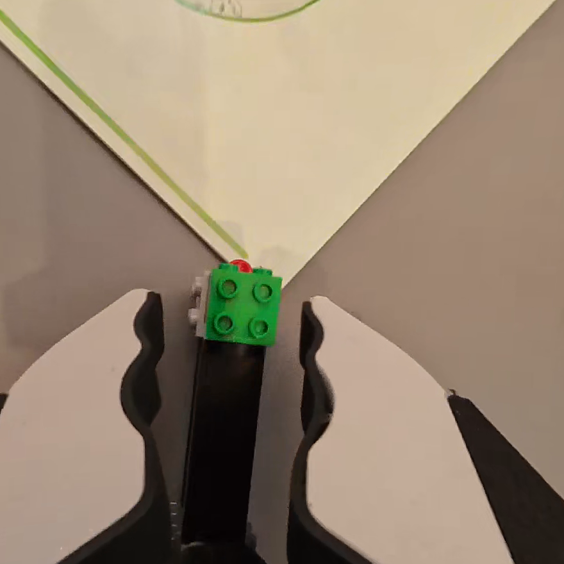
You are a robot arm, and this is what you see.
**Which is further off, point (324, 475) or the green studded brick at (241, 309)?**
the green studded brick at (241, 309)

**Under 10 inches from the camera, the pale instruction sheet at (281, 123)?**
yes

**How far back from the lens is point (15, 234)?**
155 millimeters

